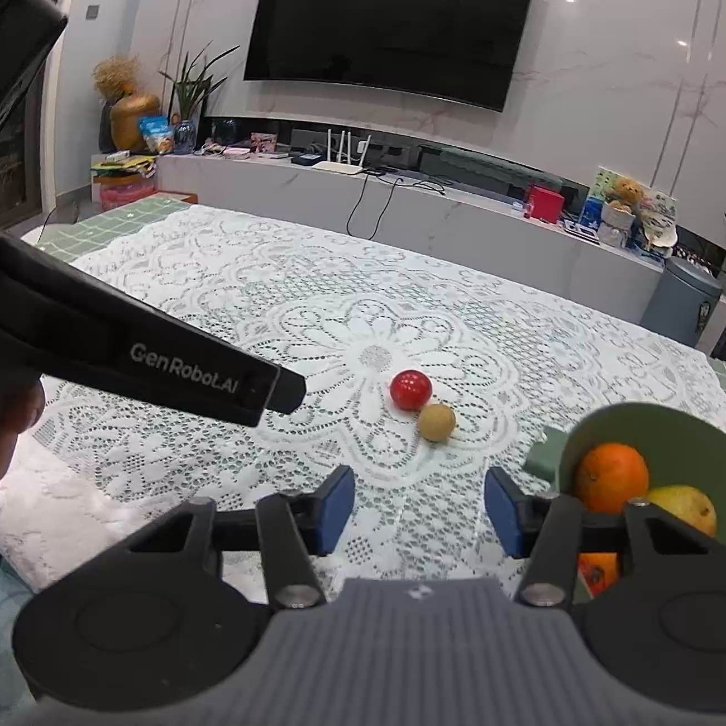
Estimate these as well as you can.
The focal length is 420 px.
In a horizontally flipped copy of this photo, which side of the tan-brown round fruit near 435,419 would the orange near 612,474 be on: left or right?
Left.
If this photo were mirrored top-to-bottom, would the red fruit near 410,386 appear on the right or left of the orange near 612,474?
Left.
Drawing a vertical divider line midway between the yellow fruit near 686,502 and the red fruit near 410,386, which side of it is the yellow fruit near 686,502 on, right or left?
Right.
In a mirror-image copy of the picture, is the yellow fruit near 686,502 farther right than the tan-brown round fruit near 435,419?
No.
